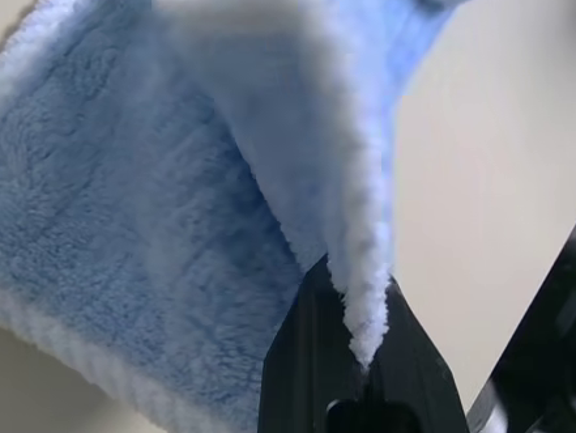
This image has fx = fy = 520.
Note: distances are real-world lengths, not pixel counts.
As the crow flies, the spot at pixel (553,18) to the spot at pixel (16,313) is 28.9 centimetres.
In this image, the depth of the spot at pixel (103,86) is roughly 15.9 centimetres.
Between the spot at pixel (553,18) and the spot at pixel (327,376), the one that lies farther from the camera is the spot at pixel (553,18).
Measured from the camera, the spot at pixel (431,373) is 8.6 centimetres away.
